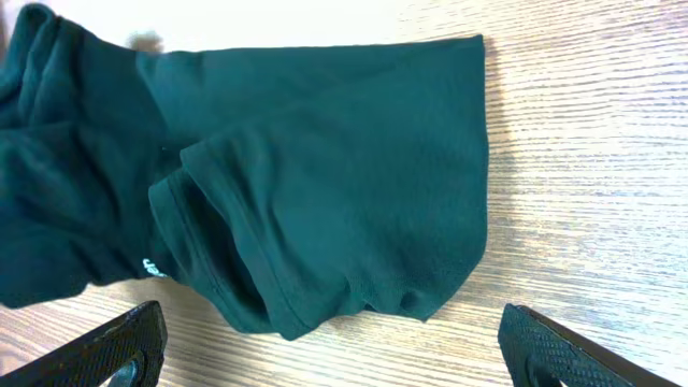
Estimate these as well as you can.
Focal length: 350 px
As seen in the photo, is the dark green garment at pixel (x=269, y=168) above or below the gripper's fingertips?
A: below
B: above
B
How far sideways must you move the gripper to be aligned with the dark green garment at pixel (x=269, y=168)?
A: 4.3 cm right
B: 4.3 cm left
B
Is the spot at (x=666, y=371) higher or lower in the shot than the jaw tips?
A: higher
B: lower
B
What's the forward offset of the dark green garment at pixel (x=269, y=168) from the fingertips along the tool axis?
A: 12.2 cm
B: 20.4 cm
A
